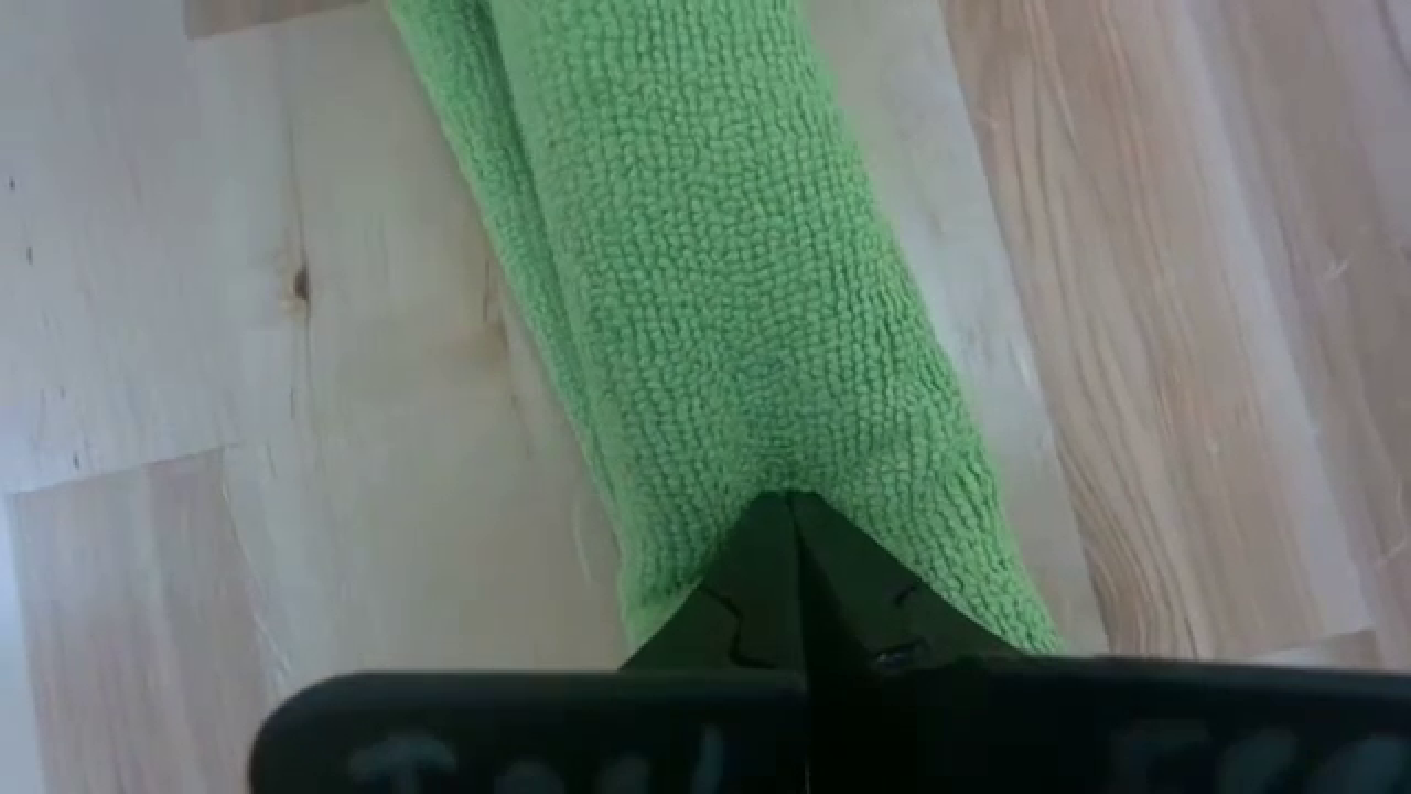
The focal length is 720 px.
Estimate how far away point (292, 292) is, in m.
0.12
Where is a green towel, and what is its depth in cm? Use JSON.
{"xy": [653, 144], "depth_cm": 11.5}
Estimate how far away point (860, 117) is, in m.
0.12
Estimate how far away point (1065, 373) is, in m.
0.12
